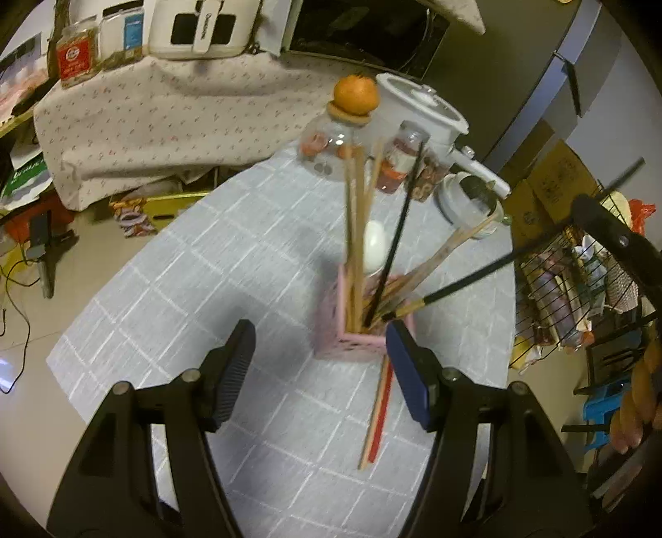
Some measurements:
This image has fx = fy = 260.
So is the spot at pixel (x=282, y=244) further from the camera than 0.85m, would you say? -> nope
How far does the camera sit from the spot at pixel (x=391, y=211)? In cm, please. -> The camera is separated from the spot at pixel (x=391, y=211) by 46.4cm.
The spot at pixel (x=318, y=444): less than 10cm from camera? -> nope
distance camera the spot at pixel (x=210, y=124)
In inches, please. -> The depth of the spot at pixel (x=210, y=124) is 19.4in.
